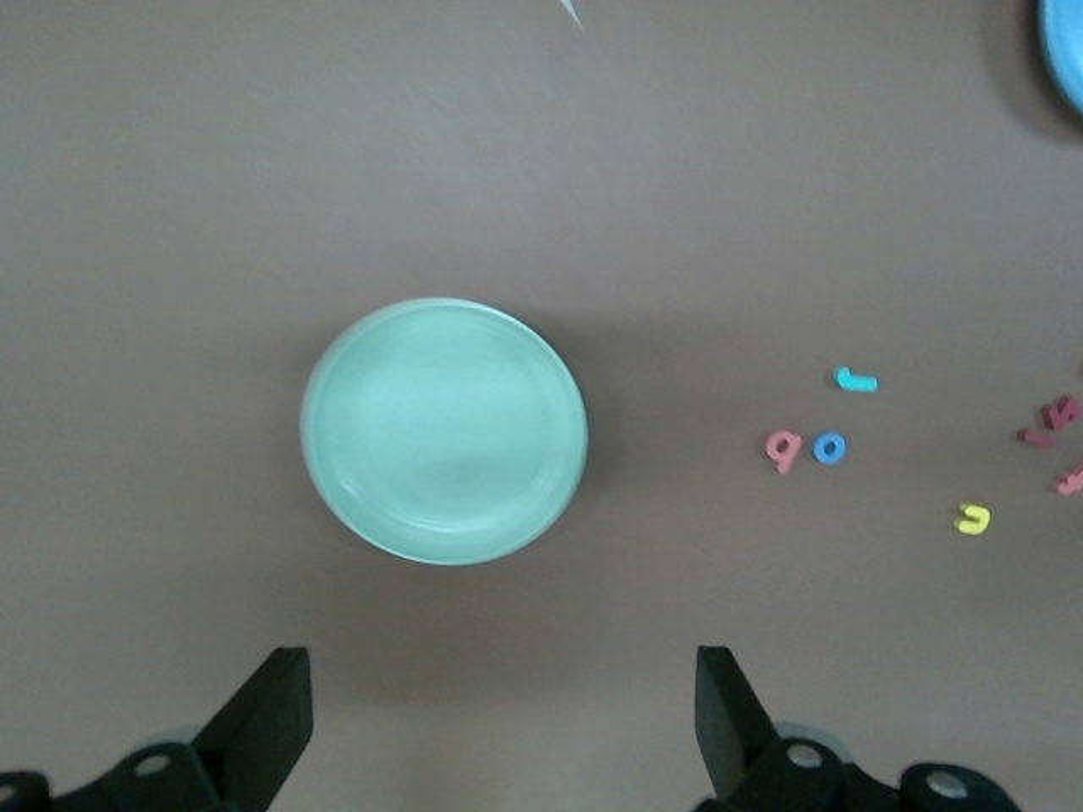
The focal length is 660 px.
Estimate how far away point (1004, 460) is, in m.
0.532
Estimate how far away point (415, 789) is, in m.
0.580
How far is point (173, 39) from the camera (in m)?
0.407
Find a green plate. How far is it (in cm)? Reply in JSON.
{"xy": [445, 415], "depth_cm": 48.5}
